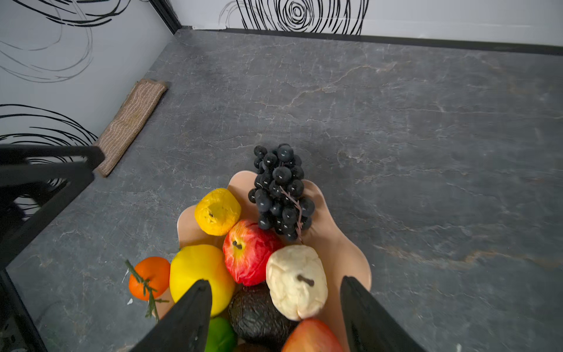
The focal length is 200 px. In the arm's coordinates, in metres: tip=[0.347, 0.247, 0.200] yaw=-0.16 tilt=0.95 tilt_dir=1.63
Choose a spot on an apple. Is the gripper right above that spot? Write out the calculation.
Apple: pixel (251, 243)
Spot straight below the gripper: (300, 282)
Error right in the picture: about -0.059 m
Error up in the picture: about 0.036 m
Picture right, in the arm's axes = (cos(yaw), sin(yaw)) = (cos(-0.16), sin(-0.16)) = (0.987, -0.159)
Picture up, in the arm's axes = (-sin(yaw), cos(yaw)) = (0.159, 0.987)
Move = error right * picture right + error up * picture up = -0.059 * (0.987, -0.159) + 0.036 * (0.159, 0.987) = (-0.053, 0.045) m
Goal = tip + move = (0.347, 0.247) + (-0.053, 0.045) = (0.294, 0.292) m
Distance to move = sqrt((-0.053)^2 + 0.045^2) = 0.070 m
Lined up (within 0.02 m)? 0.070 >= 0.02, so no
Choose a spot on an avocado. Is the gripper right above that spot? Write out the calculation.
Avocado: pixel (261, 325)
Spot straight below the gripper: (300, 282)
Error right in the picture: about -0.051 m
Error up in the picture: about -0.037 m
Picture right, in the arm's axes = (cos(yaw), sin(yaw)) = (cos(-0.16), sin(-0.16)) = (0.987, -0.159)
Picture up, in the arm's axes = (-sin(yaw), cos(yaw)) = (0.159, 0.987)
Move = error right * picture right + error up * picture up = -0.051 * (0.987, -0.159) + (-0.037) * (0.159, 0.987) = (-0.056, -0.028) m
Goal = tip + move = (0.347, 0.247) + (-0.056, -0.028) = (0.291, 0.219) m
Distance to move = sqrt((-0.056)^2 + (-0.028)^2) = 0.063 m
Lined up (within 0.02 m)? 0.063 >= 0.02, so no
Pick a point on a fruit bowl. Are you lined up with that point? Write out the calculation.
Fruit bowl: pixel (343, 258)
Spot straight below the gripper: (300, 282)
Error right in the picture: about 0.038 m
Error up in the picture: about 0.020 m
Picture right, in the arm's axes = (cos(yaw), sin(yaw)) = (cos(-0.16), sin(-0.16)) = (0.987, -0.159)
Picture up, in the arm's axes = (-sin(yaw), cos(yaw)) = (0.159, 0.987)
Move = error right * picture right + error up * picture up = 0.038 * (0.987, -0.159) + 0.020 * (0.159, 0.987) = (0.041, 0.014) m
Goal = tip + move = (0.347, 0.247) + (0.041, 0.014) = (0.388, 0.261) m
Distance to move = sqrt(0.041^2 + 0.014^2) = 0.043 m
Lined up (within 0.02 m)? 0.043 >= 0.02, so no
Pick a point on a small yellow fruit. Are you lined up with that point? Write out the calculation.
Small yellow fruit: pixel (218, 209)
Spot straight below the gripper: (300, 282)
Error right in the picture: about -0.096 m
Error up in the picture: about 0.072 m
Picture right, in the arm's axes = (cos(yaw), sin(yaw)) = (cos(-0.16), sin(-0.16)) = (0.987, -0.159)
Picture up, in the arm's axes = (-sin(yaw), cos(yaw)) = (0.159, 0.987)
Move = error right * picture right + error up * picture up = -0.096 * (0.987, -0.159) + 0.072 * (0.159, 0.987) = (-0.083, 0.086) m
Goal = tip + move = (0.347, 0.247) + (-0.083, 0.086) = (0.264, 0.333) m
Distance to move = sqrt((-0.083)^2 + 0.086^2) = 0.120 m
Lined up (within 0.02 m)? 0.120 >= 0.02, so no
